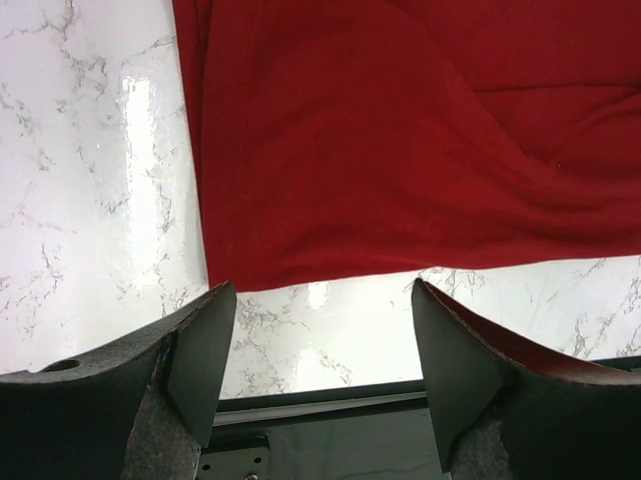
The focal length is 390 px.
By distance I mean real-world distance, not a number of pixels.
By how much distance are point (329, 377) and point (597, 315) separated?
27.6 cm

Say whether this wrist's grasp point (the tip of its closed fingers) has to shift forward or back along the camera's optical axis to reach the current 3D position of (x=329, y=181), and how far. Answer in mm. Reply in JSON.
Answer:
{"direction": "forward", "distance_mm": 106}

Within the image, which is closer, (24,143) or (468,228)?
(24,143)

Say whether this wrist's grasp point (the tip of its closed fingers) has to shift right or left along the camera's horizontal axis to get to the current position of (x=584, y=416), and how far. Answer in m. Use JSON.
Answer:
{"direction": "right", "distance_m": 0.035}

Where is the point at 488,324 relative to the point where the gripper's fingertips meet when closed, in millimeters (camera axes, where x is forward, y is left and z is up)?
(-50, -43, -3)

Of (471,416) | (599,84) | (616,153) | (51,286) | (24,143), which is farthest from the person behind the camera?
(616,153)

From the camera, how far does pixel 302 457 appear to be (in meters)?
0.342

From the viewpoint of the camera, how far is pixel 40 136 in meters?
0.206

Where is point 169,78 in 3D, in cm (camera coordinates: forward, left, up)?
(21.3, 8.5, 8.9)

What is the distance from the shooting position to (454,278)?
318mm

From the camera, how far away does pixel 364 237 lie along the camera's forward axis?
0.277m

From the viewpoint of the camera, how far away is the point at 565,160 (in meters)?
0.298

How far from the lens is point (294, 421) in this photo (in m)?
0.327

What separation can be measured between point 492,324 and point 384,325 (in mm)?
221

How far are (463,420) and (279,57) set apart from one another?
0.202 m

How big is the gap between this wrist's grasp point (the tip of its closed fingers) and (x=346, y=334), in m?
0.169

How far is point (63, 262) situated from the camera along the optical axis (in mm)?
232

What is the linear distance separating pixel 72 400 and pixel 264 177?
199 mm

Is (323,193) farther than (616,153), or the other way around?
(616,153)

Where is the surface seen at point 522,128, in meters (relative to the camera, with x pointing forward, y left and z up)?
(0.277, -0.140, 0.081)

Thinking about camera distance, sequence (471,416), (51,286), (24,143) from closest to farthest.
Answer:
(471,416)
(24,143)
(51,286)

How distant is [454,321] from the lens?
0.101 metres

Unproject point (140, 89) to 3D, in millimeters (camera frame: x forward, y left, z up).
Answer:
(211, 100, 83)

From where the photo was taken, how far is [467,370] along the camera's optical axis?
0.091 m

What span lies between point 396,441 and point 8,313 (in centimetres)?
32.5

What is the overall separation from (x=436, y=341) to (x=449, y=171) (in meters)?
0.185

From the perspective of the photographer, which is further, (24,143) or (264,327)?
(264,327)
